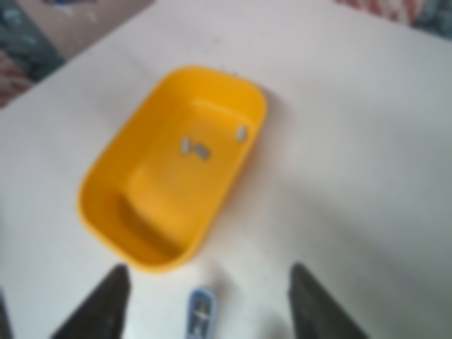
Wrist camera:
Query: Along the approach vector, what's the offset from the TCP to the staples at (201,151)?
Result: 24.1 centimetres more.
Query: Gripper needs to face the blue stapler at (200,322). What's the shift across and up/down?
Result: Move the gripper 0.7 centimetres left and 16.5 centimetres down.
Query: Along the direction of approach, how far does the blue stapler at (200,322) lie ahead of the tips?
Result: Looks like 6.9 centimetres.
